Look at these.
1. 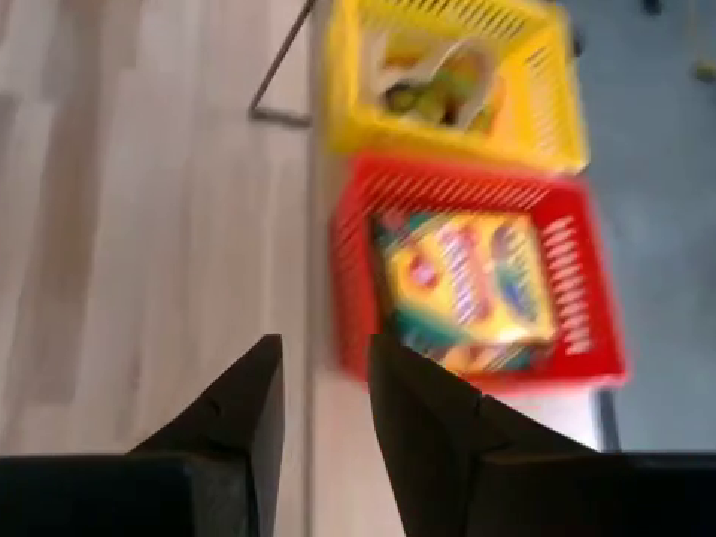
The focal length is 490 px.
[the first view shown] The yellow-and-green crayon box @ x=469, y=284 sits 245 mm from the camera.
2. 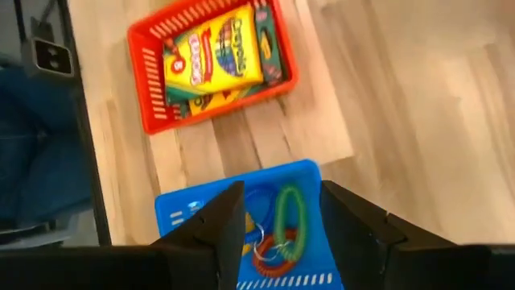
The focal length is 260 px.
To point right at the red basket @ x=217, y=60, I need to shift 52 mm left and 45 mm up.
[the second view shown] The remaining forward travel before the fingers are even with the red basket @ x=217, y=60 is 156 mm.
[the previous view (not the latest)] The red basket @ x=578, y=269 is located 219 mm from the end effector's fingertips.
